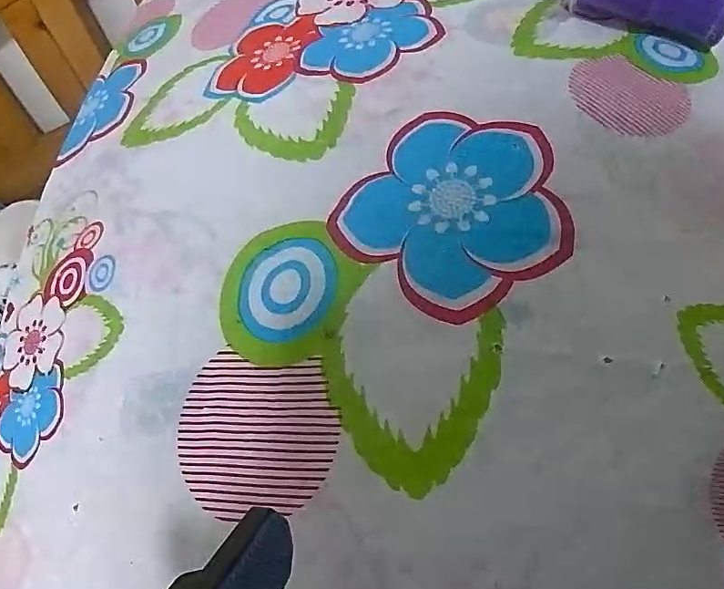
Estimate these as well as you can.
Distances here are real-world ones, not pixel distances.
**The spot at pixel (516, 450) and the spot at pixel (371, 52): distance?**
Approx. 205mm.

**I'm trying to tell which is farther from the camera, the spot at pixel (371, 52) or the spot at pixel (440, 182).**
The spot at pixel (371, 52).

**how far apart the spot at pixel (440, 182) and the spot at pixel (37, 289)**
Approx. 193mm.

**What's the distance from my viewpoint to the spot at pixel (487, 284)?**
Approx. 182mm.

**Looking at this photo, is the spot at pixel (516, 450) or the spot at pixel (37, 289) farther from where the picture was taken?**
The spot at pixel (37, 289).

